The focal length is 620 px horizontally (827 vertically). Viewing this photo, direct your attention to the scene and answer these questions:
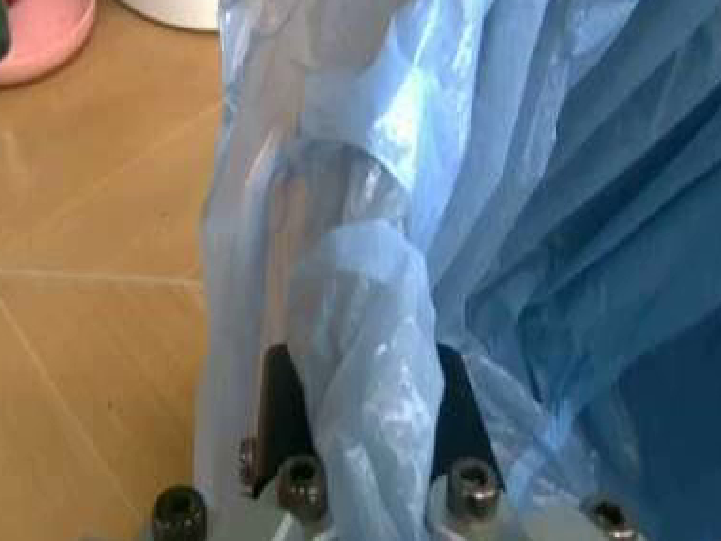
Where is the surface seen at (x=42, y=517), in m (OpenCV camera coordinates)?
(-0.257, 0.149, 0.467)

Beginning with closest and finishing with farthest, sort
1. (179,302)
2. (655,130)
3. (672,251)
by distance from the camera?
1. (655,130)
2. (672,251)
3. (179,302)

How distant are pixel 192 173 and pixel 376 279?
0.62 m

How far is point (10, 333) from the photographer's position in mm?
548

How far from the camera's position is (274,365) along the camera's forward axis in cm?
10.9

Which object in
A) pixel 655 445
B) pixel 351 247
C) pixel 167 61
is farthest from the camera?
pixel 167 61

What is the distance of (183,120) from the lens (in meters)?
0.72

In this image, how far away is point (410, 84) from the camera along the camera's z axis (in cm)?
9.7

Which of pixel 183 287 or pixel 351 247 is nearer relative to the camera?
pixel 351 247

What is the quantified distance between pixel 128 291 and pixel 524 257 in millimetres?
435

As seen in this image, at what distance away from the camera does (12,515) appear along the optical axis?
46.3 cm

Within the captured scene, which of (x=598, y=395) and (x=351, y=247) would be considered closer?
(x=351, y=247)

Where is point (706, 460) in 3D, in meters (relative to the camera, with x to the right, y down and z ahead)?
(0.148, 0.062, 0.276)

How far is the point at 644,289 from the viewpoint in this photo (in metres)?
0.26

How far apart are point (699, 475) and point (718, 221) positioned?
9.4 centimetres

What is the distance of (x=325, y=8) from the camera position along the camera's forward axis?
0.371 ft

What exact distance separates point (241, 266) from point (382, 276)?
49mm

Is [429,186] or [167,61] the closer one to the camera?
[429,186]

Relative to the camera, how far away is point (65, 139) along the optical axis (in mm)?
687

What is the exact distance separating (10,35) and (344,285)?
0.82 m

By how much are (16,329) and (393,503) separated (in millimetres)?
569

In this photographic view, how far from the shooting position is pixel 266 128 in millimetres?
123

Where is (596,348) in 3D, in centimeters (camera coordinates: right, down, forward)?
(10.4, 2.7, 28.5)
